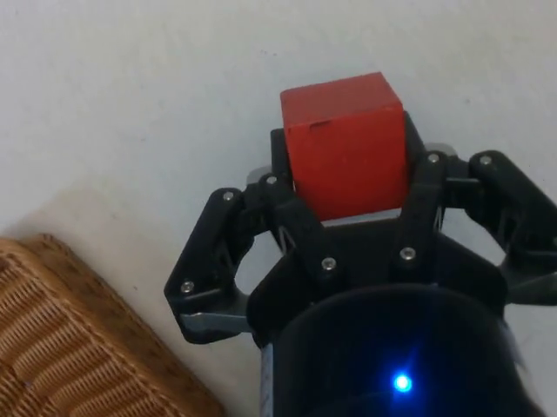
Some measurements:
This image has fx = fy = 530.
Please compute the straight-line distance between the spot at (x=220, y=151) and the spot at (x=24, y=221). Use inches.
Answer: 7.0 in or so.
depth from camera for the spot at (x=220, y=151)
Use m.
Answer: Close to 0.389 m.
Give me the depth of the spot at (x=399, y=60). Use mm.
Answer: Somewhere near 348 mm.
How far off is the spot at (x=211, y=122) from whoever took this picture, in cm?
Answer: It's about 38.1 cm away.
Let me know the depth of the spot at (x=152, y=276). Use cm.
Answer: Around 44.6 cm.
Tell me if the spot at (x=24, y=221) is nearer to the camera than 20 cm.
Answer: No.
